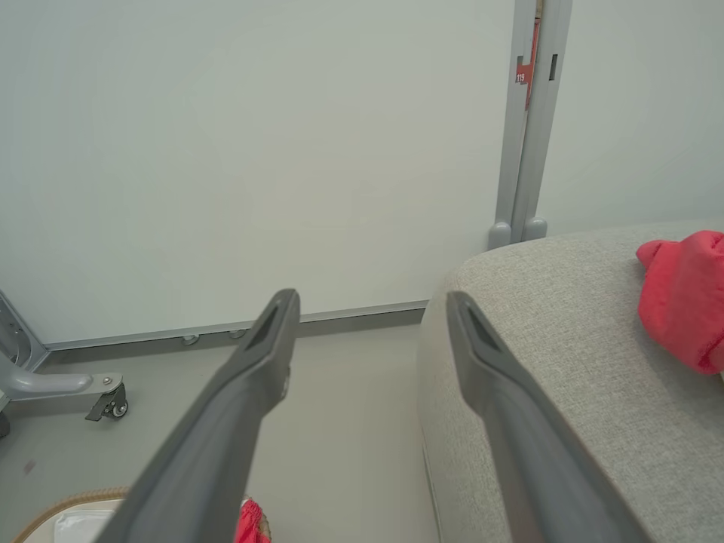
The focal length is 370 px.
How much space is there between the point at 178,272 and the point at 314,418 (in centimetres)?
36.1

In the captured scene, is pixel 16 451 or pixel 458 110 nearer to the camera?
pixel 458 110

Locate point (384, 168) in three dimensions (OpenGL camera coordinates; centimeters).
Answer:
(3.6, 16.5, -59.5)

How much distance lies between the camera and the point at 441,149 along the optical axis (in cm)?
58.5

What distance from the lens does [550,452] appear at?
63 millimetres

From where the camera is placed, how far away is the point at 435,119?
0.560 metres

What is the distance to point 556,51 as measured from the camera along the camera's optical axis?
52.0 centimetres

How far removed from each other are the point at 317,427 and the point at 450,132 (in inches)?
20.65

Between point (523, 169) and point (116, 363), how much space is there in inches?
35.74

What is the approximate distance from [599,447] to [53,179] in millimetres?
760

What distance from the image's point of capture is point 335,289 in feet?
2.364

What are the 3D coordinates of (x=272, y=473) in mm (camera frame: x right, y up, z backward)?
(-136, -309, -559)

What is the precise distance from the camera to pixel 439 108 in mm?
551

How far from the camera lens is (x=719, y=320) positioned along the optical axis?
0.176 m

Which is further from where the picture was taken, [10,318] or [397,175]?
[10,318]

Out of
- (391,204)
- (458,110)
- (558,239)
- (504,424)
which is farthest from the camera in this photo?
(391,204)

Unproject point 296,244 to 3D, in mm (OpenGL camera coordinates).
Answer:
(-118, 47, -660)

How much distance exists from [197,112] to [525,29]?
1.576 feet

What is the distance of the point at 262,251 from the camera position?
0.663m

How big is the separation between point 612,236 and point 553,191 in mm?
292

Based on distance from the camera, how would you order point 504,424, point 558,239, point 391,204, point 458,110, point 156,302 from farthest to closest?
point 156,302 > point 391,204 > point 458,110 > point 558,239 > point 504,424

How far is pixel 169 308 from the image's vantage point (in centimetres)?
71.8

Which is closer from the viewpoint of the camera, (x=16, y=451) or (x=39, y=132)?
(x=39, y=132)
